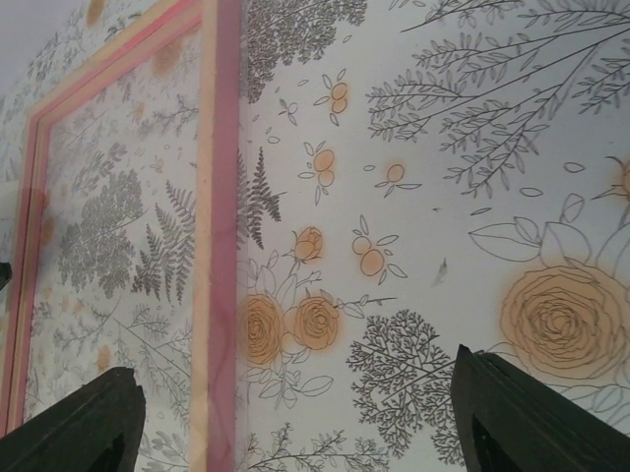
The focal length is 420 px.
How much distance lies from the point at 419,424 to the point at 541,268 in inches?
3.06

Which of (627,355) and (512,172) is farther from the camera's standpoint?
(512,172)

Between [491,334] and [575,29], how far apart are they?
4.61 inches

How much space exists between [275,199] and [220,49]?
10.8cm

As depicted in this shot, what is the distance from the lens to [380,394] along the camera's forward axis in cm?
18.6

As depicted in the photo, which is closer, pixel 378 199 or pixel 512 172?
pixel 512 172

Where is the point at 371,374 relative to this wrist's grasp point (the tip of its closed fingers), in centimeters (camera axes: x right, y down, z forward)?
(2.9, 2.7, 9.5)

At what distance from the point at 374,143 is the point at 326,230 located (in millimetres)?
49

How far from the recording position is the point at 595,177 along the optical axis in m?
0.151

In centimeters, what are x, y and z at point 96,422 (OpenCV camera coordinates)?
(-3.9, 3.4, 7.3)

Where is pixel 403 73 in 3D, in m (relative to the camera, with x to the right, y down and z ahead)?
(0.041, -0.076, 0.201)

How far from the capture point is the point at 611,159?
0.149 meters

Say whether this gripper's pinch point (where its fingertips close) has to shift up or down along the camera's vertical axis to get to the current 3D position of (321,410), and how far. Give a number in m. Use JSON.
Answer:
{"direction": "down", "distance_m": 0.049}

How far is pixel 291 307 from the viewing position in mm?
221

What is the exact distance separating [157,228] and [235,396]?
0.457 feet

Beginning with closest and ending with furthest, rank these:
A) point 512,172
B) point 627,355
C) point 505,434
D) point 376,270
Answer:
point 505,434
point 627,355
point 512,172
point 376,270

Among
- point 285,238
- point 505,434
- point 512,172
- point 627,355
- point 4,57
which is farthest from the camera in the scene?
point 4,57

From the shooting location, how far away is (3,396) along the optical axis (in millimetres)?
414

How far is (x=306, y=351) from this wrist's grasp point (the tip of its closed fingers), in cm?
11.9

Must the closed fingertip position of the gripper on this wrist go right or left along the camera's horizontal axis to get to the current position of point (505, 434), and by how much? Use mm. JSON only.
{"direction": "right", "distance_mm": 39}

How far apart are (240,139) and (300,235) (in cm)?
8.2

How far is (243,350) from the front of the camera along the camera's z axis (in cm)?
23.8

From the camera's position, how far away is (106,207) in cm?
35.8

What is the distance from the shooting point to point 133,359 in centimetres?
30.4

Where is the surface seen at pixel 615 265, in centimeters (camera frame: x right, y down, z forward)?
(9.9, 1.0, 14.4)

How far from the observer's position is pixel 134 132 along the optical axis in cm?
34.7

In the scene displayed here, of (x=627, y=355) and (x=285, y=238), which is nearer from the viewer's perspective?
(x=627, y=355)
